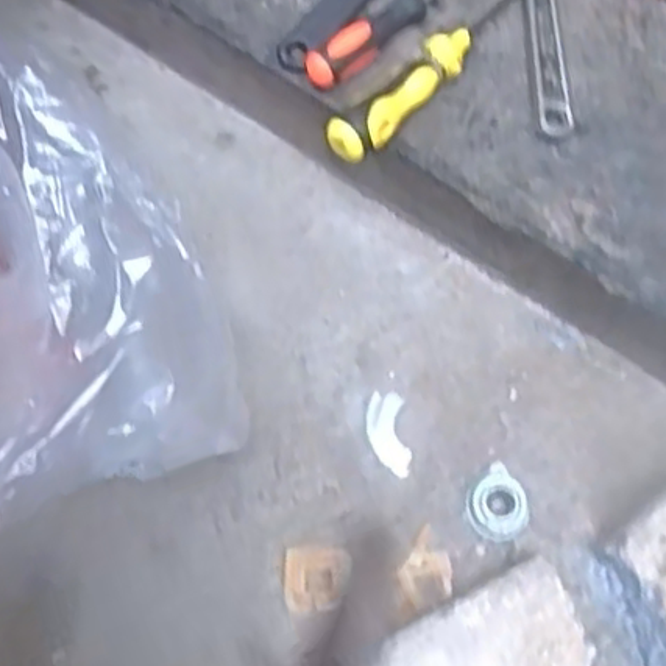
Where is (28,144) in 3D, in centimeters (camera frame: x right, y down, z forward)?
(-15.4, -9.6, 47.3)

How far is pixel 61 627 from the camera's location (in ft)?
1.89

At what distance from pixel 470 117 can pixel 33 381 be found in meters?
0.31

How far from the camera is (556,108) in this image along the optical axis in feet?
1.89

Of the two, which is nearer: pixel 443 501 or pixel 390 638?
pixel 390 638

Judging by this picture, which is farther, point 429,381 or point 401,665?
point 429,381

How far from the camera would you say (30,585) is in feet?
1.92

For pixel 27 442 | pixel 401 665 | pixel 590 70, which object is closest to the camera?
pixel 27 442

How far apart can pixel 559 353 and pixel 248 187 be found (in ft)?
0.81

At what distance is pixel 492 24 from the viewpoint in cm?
60.4

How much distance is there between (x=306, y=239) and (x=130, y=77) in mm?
186

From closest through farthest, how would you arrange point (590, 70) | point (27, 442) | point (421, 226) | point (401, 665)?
point (27, 442) < point (401, 665) < point (590, 70) < point (421, 226)

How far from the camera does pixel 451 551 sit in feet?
1.94

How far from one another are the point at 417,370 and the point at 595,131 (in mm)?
193

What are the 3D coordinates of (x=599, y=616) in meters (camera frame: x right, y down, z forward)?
(0.165, 0.176, 0.578)

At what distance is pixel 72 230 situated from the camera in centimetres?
48.1

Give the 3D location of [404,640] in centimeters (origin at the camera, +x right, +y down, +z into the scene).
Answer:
(4.1, 17.3, 52.8)

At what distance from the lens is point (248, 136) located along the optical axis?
0.68 m

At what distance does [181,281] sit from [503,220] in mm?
206

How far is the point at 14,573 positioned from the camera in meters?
0.59

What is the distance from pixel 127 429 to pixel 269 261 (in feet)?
0.73

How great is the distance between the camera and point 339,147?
0.55 meters

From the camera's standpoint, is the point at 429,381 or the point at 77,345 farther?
the point at 429,381
